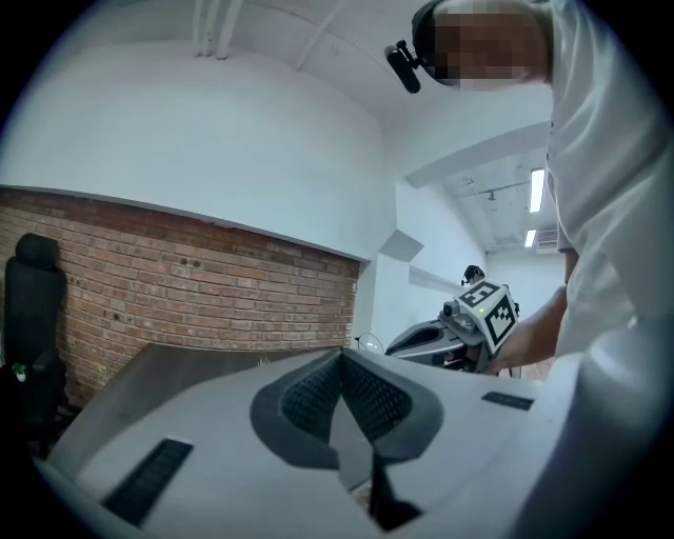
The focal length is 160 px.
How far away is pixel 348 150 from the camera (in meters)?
1.082

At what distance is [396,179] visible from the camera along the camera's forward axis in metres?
1.051

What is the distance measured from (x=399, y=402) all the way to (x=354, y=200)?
1163mm

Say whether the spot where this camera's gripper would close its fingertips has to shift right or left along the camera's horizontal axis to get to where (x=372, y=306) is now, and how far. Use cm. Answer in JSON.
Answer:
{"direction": "right", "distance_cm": 23.8}

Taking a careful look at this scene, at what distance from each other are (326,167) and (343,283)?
2.705ft

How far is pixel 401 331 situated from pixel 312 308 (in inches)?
29.86

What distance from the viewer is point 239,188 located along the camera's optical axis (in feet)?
2.222

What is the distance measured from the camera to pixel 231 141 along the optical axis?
63.4cm

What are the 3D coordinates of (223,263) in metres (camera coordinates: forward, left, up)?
(0.741, 0.596, 0.029)

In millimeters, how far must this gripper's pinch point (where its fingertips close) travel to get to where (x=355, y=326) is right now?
1114

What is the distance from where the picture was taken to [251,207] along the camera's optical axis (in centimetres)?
71.2

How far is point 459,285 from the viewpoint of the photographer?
2251 mm

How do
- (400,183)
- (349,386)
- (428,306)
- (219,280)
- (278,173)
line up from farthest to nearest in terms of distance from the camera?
(428,306) → (400,183) → (278,173) → (219,280) → (349,386)

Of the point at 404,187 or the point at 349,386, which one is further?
the point at 404,187

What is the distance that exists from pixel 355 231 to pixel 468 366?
0.987 m

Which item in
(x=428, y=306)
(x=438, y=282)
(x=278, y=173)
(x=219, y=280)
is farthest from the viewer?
(x=438, y=282)

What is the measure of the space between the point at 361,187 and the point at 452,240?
1.924 meters

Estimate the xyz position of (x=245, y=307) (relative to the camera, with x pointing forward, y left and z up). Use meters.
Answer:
(0.793, 0.496, -0.213)

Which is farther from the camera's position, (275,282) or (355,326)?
(355,326)

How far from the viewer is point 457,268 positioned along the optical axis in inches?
86.98

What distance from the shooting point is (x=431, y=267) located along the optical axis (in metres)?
1.694

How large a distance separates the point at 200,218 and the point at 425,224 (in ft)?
6.738

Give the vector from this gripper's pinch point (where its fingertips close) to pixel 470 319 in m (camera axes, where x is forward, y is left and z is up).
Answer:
(0.067, -0.177, -0.016)

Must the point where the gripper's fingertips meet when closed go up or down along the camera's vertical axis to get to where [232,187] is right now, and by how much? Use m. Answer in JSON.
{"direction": "up", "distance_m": 0.458}

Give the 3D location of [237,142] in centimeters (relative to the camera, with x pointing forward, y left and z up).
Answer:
(65.5, 54.6, 70.1)

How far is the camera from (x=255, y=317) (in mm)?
817

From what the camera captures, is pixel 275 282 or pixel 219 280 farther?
pixel 275 282
